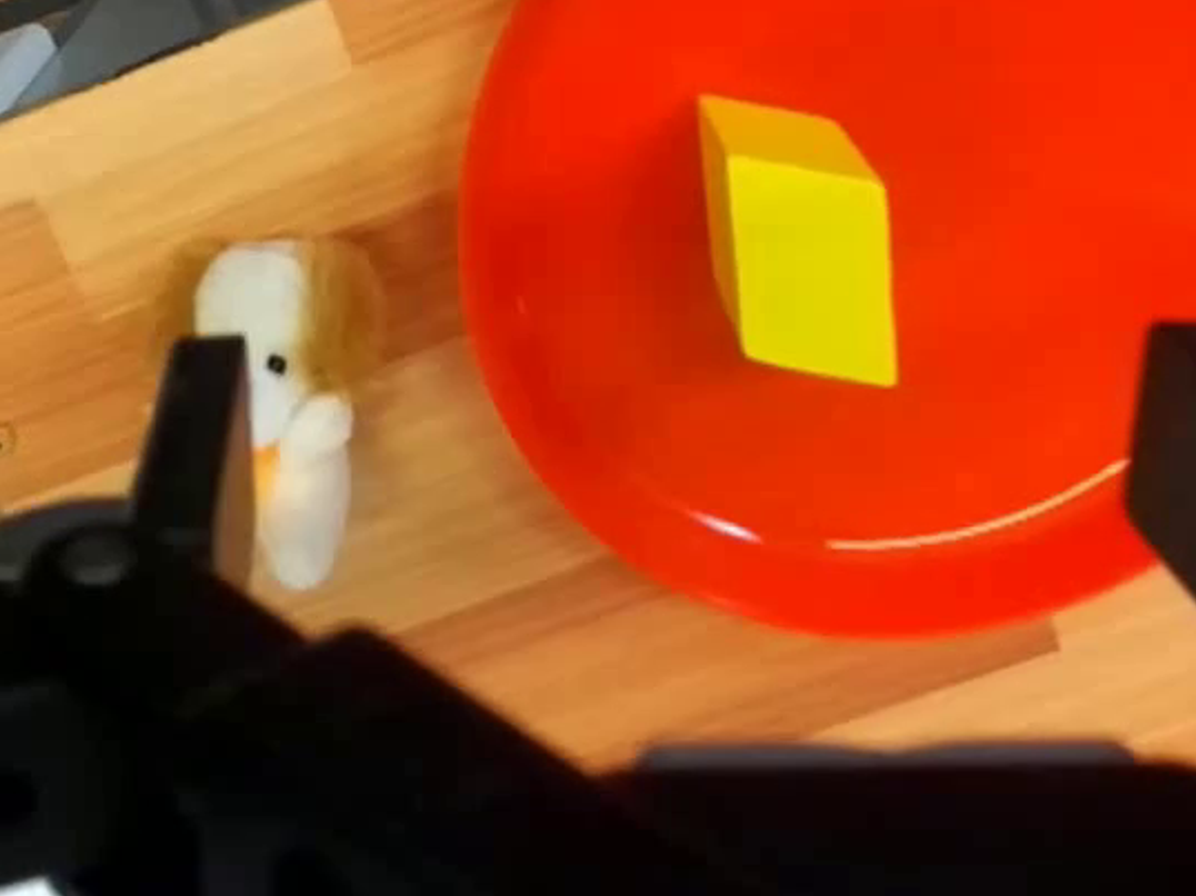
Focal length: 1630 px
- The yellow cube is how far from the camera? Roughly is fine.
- 11 in
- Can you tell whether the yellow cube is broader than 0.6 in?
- Yes
